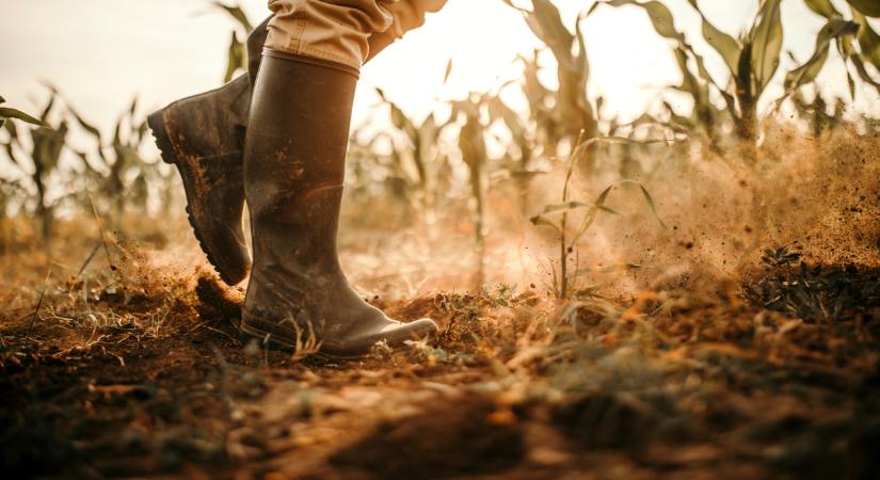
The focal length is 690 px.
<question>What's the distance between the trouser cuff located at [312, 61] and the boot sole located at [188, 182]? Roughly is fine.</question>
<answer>27 centimetres</answer>
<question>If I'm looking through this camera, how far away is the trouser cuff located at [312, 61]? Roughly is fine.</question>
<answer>87 centimetres</answer>
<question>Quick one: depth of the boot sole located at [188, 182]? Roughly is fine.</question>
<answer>99 centimetres</answer>
